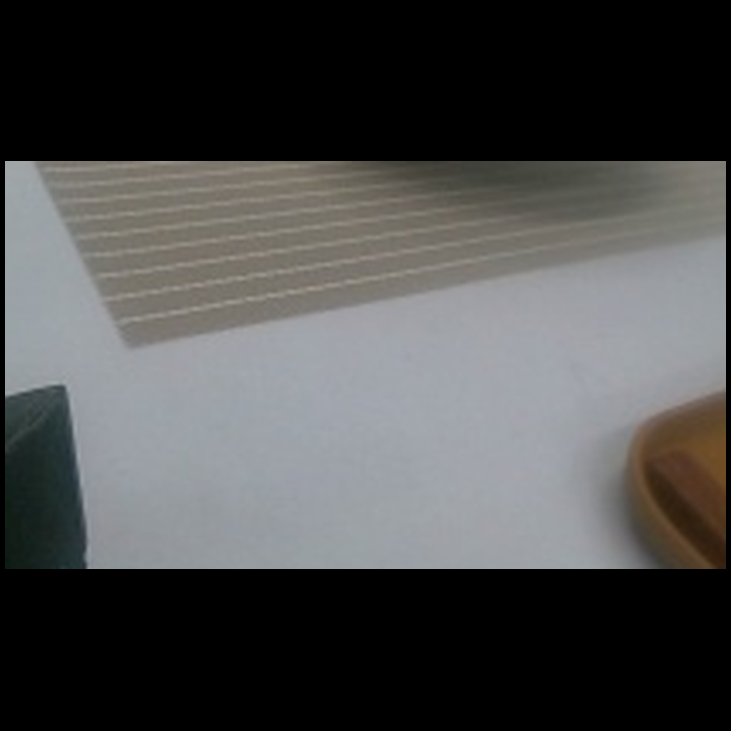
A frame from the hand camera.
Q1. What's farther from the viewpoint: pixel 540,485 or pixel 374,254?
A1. Between pixel 540,485 and pixel 374,254, the greater distance from the camera belongs to pixel 374,254.

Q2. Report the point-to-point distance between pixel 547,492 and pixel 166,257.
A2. Between pixel 547,492 and pixel 166,257, the distance is 15.1 centimeters.

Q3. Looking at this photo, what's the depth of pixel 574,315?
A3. The z-distance from the camera to pixel 574,315 is 27.3 centimeters.

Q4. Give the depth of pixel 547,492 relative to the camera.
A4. Pixel 547,492 has a depth from the camera of 20.2 centimeters.

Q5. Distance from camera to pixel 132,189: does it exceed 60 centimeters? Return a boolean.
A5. false

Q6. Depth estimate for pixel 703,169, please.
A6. The depth of pixel 703,169 is 40.8 centimeters.

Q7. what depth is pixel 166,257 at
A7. The distance from the camera to pixel 166,257 is 25.9 centimeters.

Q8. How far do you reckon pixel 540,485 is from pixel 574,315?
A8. distance from pixel 540,485 to pixel 574,315 is roughly 9.1 centimeters

